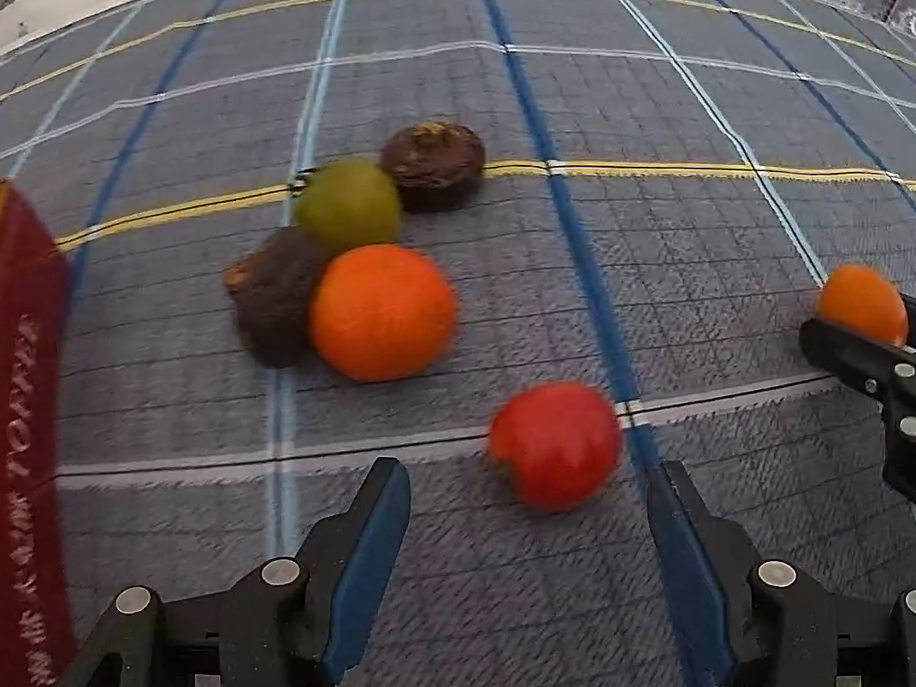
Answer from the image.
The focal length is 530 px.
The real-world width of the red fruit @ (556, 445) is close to 3.1 centimeters.
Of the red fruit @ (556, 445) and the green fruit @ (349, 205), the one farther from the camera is the green fruit.
